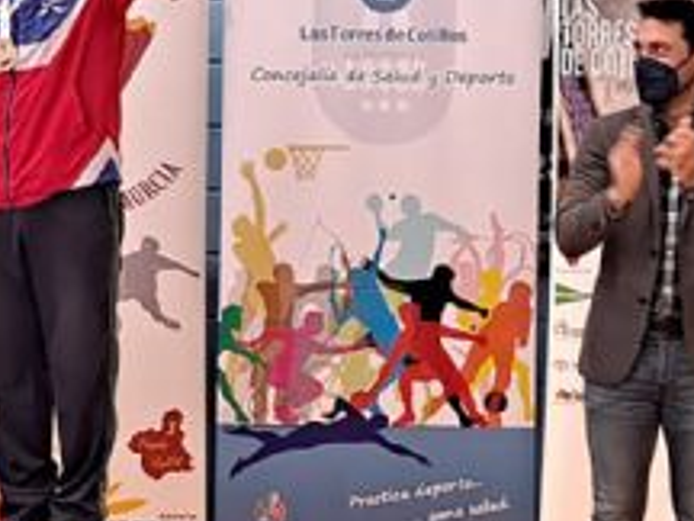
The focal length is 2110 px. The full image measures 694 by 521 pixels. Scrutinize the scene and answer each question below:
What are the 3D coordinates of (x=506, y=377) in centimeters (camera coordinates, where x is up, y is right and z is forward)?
(-35, 47, 640)

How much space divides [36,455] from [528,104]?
2.29 meters

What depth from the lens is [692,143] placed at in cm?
442

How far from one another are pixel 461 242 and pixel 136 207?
3.19 feet

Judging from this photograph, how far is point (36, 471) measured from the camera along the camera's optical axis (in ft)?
15.3

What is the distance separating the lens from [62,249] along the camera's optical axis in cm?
447

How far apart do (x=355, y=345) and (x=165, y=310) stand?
0.58m

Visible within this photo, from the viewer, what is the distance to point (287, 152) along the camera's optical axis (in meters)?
6.29

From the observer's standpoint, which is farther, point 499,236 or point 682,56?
point 499,236

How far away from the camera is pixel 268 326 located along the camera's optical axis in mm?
6329

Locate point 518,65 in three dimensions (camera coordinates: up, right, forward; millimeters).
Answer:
(574, 504, 6352)

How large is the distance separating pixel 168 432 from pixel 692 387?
2141 millimetres

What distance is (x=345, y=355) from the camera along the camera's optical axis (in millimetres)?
6355

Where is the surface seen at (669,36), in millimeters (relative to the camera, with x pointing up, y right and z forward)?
(467, 671, 4532)

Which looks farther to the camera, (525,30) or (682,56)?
(525,30)

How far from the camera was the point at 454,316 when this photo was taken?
638 centimetres

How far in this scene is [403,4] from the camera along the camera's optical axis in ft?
20.7

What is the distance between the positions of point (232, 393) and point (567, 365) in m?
1.00

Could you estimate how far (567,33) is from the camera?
6298 millimetres

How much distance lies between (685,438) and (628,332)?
26 centimetres
